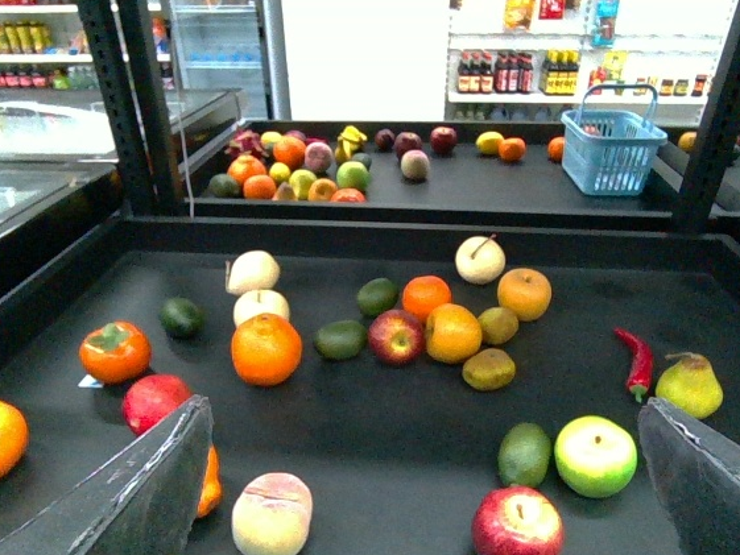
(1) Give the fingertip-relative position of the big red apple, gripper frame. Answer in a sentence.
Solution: The fingertips will meet the big red apple after a gripper-frame move of 11.8cm to the right, 35.3cm down and 23.1cm forward.
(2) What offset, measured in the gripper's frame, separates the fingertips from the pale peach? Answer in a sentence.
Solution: Relative to the gripper's fingertips, the pale peach is positioned 11.0cm to the left, 35.3cm down and 24.5cm forward.
